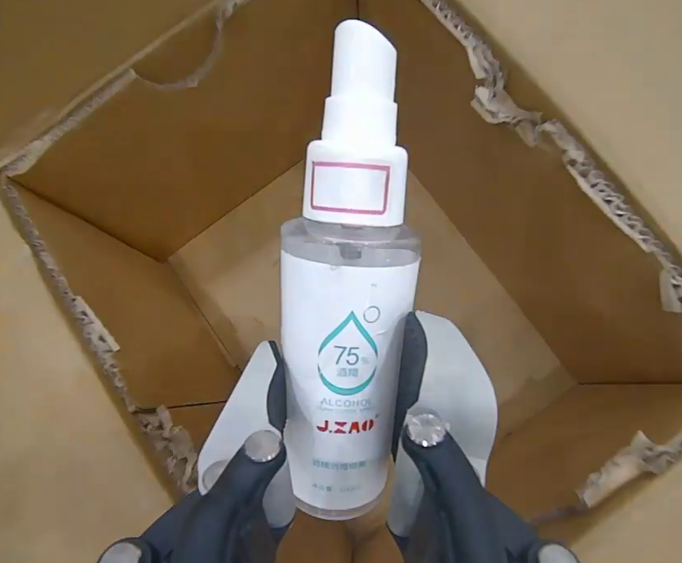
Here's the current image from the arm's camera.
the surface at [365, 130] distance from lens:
0.104 m
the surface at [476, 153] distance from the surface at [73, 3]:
0.219 m
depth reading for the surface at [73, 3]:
0.185 m
